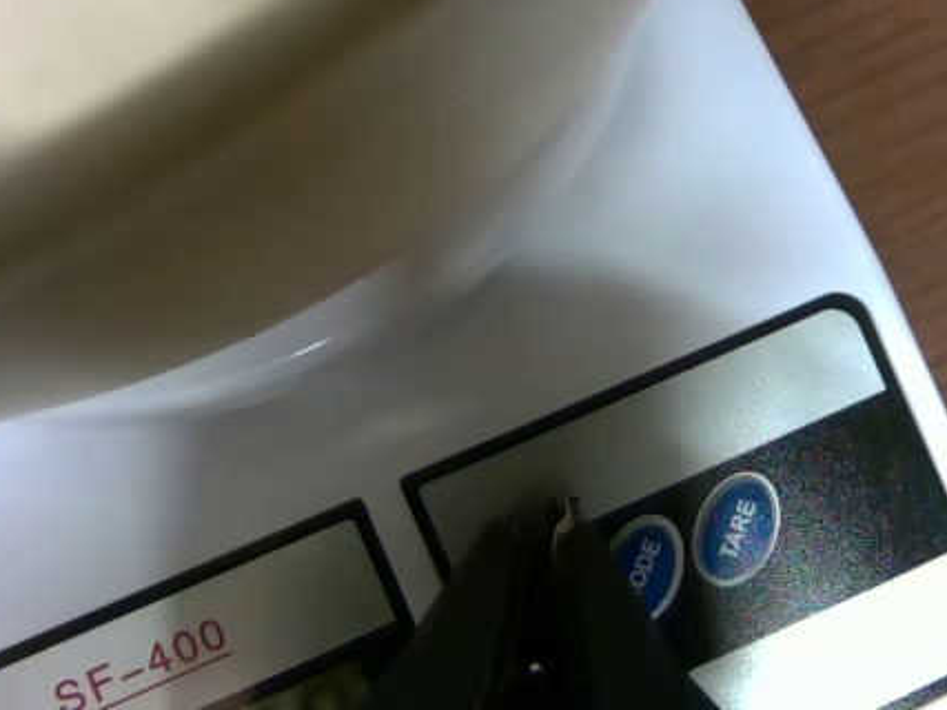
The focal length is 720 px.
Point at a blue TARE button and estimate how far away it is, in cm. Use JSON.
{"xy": [739, 520], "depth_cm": 9.8}
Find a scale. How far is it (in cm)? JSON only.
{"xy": [187, 558], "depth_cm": 9.5}
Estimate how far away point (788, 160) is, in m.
0.102
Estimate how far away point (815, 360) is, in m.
0.099
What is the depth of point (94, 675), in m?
0.093
